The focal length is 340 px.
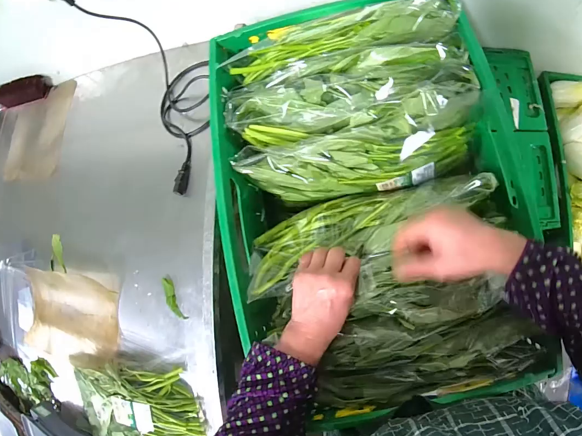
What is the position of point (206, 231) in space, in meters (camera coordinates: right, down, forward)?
(-0.140, 0.024, 0.550)

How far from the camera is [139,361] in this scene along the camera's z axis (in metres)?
0.587

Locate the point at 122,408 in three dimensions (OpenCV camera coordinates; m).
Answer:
(-0.341, 0.361, 0.510)

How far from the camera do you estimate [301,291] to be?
0.389 metres

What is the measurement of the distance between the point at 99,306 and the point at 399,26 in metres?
0.786

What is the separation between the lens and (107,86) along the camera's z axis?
727 mm

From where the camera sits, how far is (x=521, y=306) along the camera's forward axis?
0.924ft

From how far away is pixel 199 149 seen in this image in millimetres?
618

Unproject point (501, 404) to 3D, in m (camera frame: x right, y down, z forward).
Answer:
(0.182, 0.183, 0.234)

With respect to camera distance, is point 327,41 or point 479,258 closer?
point 479,258

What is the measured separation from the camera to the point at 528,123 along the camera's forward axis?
0.538 m

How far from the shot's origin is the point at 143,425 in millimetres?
505

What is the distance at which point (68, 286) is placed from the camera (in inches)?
26.22

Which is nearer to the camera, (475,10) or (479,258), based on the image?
(479,258)

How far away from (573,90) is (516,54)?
0.236 meters

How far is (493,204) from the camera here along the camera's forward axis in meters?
0.450

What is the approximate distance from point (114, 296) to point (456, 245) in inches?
25.55

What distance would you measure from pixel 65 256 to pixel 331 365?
68.5cm

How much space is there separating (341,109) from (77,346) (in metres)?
0.740

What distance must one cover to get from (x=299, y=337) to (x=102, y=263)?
1.697ft
